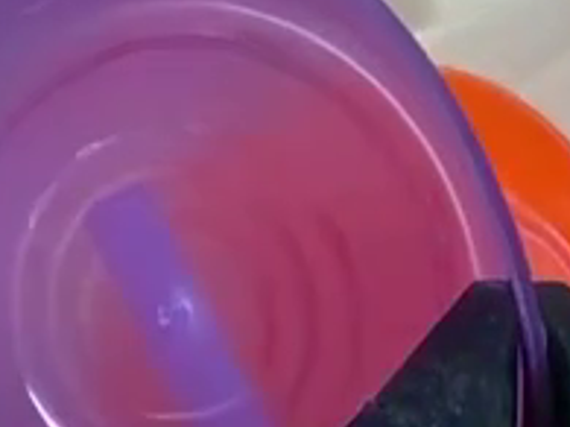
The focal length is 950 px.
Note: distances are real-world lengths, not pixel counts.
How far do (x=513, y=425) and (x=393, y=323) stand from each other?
0.052 meters

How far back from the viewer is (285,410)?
0.137 meters

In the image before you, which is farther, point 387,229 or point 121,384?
point 121,384

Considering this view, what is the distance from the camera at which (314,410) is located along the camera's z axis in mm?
135

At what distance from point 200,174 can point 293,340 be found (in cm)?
2.7

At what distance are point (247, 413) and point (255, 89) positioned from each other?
46mm

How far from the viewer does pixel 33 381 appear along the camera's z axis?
15.2 centimetres

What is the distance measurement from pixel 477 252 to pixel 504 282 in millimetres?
15

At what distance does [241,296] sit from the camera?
0.140 m

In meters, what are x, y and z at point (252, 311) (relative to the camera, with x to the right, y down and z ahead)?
(-0.004, 0.014, 0.139)

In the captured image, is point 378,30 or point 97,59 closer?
point 378,30

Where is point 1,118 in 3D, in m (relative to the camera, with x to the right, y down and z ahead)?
(-0.041, -0.014, 0.146)

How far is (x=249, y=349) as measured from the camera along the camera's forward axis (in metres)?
0.140

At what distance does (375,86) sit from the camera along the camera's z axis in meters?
0.123

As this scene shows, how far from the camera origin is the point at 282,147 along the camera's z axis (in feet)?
0.437

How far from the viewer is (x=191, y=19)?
0.434 feet
